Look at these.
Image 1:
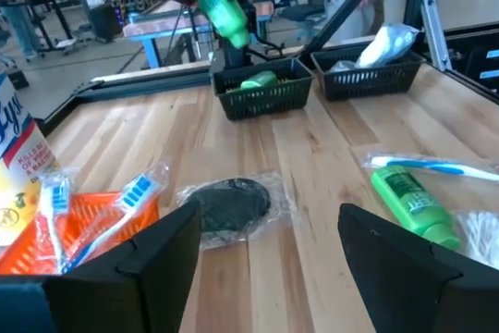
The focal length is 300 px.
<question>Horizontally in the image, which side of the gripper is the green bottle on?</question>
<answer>right</answer>
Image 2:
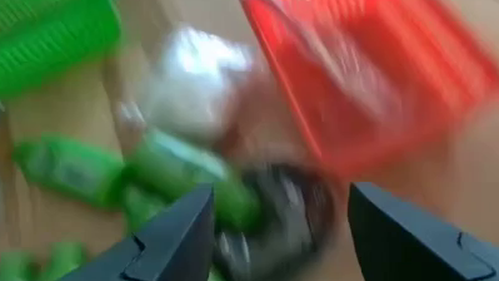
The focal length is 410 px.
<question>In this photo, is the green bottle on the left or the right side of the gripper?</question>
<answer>left</answer>
